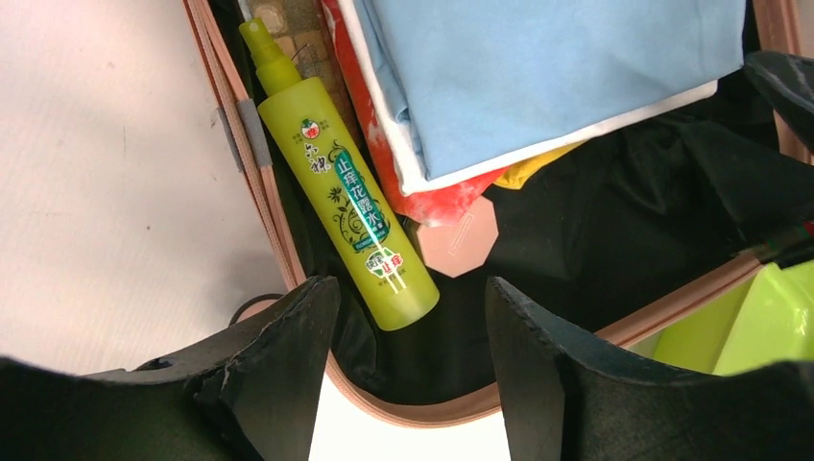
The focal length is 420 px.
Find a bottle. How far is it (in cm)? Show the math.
Pixel: (396, 287)
Endpoints: (302, 187), (360, 155)
Size in pixels = √((360 − 302)² + (187 − 155)²) = 66 px
Actual size ≈ 4.1 cm
Depth = focal length × actual size ÷ size in pixels = 420 × 4.1 ÷ 66 = 26.1 cm
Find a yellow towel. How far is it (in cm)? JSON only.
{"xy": [513, 181], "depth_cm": 31.1}
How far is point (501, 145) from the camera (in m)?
0.26
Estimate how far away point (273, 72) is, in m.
0.25
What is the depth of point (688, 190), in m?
0.40
